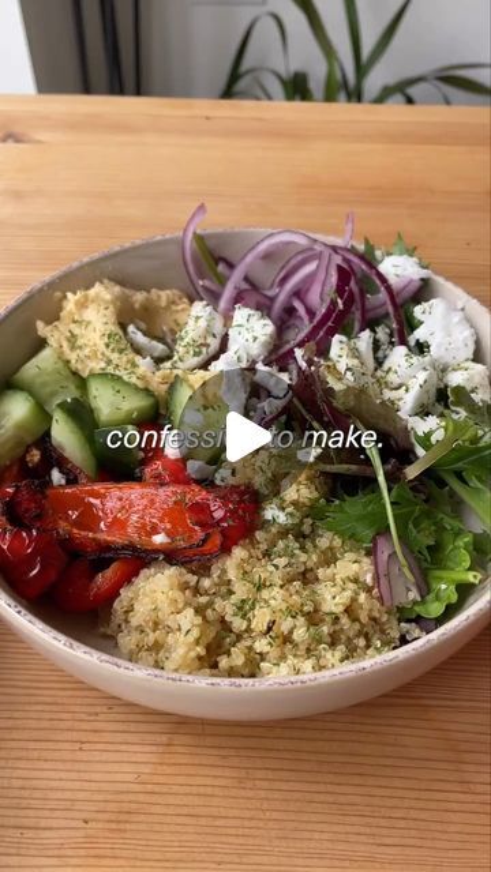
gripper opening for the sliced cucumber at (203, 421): 2.0 cm
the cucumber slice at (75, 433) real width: 1.7 cm
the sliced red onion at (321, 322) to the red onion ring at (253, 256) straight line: 4.8 cm
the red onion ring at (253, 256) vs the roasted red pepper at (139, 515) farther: the red onion ring
